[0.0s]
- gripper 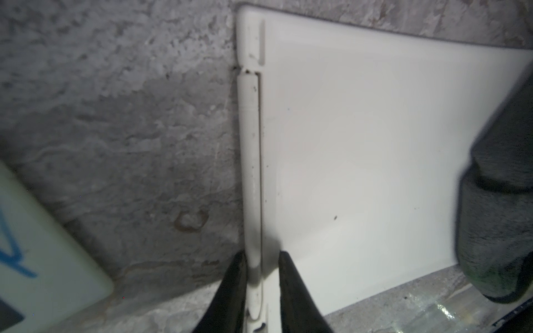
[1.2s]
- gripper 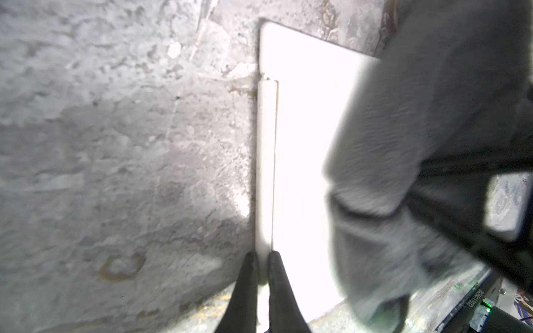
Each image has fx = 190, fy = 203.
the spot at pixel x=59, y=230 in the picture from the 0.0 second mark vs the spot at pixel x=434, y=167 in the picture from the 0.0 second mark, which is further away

spot at pixel x=434, y=167 in the picture from the 0.0 second mark

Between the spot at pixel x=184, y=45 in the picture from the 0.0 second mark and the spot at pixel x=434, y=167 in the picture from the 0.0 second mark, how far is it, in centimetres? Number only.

14.0

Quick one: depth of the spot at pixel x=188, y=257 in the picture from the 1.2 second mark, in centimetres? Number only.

7.5

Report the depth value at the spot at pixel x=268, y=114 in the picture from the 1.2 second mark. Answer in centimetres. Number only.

7.6

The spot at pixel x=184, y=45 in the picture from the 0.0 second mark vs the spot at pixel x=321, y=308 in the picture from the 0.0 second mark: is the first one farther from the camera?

No

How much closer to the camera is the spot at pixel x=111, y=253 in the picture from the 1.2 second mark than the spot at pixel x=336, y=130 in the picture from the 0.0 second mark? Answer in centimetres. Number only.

2.1

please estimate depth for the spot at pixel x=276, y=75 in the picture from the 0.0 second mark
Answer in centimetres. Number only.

7.0

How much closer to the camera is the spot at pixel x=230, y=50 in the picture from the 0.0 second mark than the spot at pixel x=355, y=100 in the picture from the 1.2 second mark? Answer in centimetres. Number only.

3.2

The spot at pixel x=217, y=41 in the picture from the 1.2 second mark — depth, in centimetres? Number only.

6.6

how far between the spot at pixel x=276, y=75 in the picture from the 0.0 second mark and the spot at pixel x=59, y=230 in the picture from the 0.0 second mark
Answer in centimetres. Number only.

9.1

